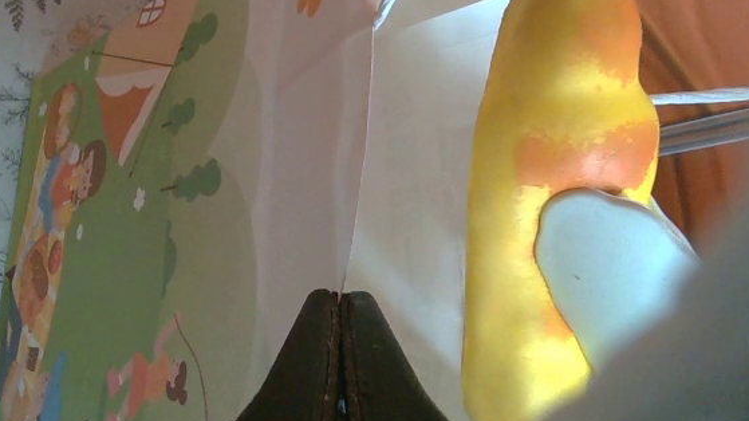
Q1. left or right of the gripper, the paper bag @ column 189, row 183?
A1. left

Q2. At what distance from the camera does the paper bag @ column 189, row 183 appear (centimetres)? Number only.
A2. 18

